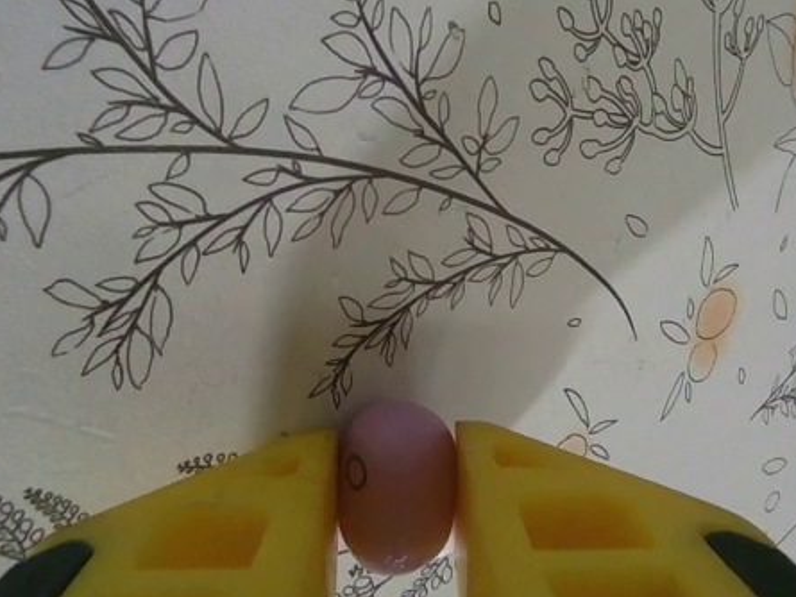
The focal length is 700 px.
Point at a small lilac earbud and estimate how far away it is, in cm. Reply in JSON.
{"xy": [399, 481], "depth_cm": 8.4}
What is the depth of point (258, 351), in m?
0.084
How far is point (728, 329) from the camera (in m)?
0.142
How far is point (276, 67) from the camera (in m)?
0.078
